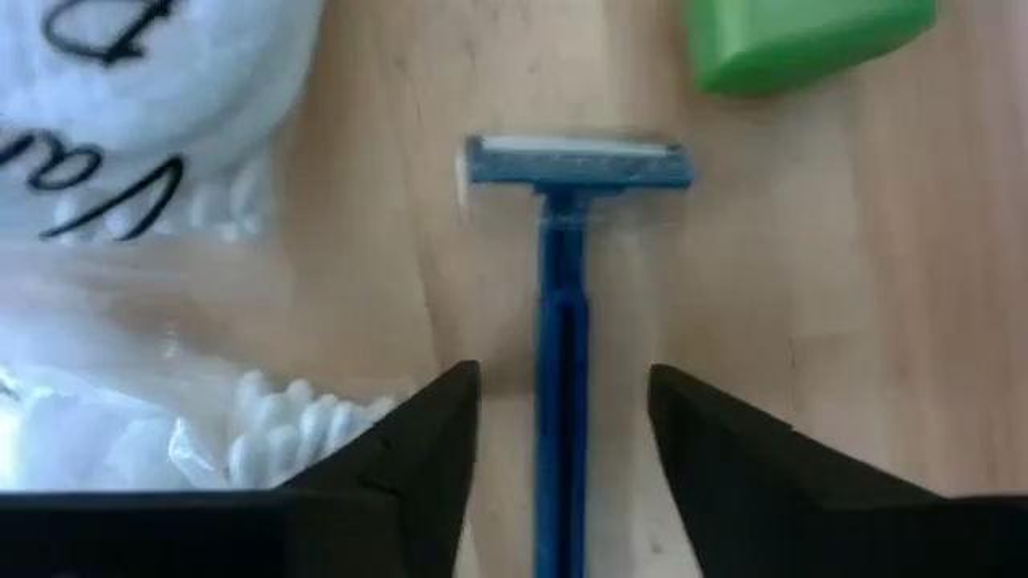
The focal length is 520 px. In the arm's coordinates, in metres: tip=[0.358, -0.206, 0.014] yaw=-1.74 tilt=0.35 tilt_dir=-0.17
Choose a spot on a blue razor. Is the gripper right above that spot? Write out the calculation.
Blue razor: at (559, 321)
Spot straight below the gripper: (566, 385)
Error right in the image ~ -0.001 m
Error up in the image ~ 0.014 m
Image right, in the arm's axes = (cos(yaw), sin(yaw)) = (cos(-1.74), sin(-1.74)) = (-0.168, -0.986)
Image up, in the arm's axes = (-sin(yaw), cos(yaw)) = (0.986, -0.168)
Move = error right * image right + error up * image up = -0.001 * (-0.168, -0.986) + 0.014 * (0.986, -0.168) = (0.014, -0.001) m
New position = tip + move = (0.358, -0.206) + (0.014, -0.001) = (0.372, -0.207) m
Length of the move = sqrt(0.014**2 + (-0.001)**2) = 0.014 m
Lined up (within 0.02 m)? 0.014 < 0.02, so yes
